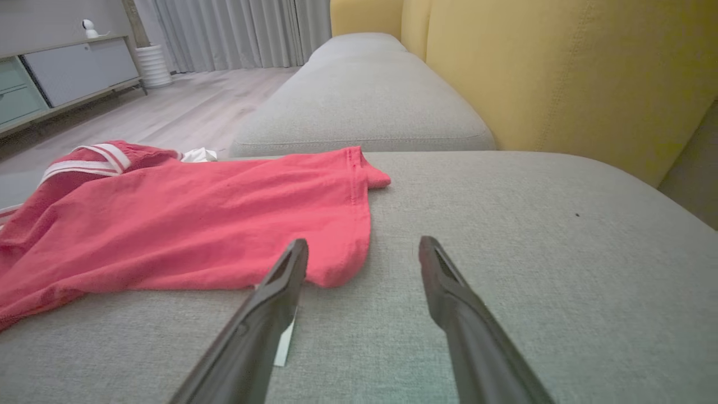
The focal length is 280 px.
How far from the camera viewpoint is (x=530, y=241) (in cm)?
22.1

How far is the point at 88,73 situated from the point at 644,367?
2992 mm

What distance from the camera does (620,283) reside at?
18.8cm

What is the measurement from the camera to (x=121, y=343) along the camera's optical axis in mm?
162

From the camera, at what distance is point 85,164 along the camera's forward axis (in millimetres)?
267

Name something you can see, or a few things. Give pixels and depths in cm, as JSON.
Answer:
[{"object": "yellow backrest", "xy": [560, 72], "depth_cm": 43.0}, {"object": "cabinet", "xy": [67, 72], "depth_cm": 174.0}]

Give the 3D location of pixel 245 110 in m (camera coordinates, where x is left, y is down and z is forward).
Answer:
(0.783, -0.789, 1.894)

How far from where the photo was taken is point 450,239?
22.2 centimetres

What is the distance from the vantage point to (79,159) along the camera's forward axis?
27.0cm

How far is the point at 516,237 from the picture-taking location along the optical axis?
0.741 feet

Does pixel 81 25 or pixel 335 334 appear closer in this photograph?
pixel 335 334

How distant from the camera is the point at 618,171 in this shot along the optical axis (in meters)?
0.35

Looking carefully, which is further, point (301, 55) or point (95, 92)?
point (301, 55)

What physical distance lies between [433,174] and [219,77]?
342.4 centimetres

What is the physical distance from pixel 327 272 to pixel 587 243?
0.21m

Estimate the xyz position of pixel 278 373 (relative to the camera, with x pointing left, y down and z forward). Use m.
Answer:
(0.044, 0.081, 0.148)

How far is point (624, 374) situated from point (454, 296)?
146 mm

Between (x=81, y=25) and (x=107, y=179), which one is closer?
(x=107, y=179)
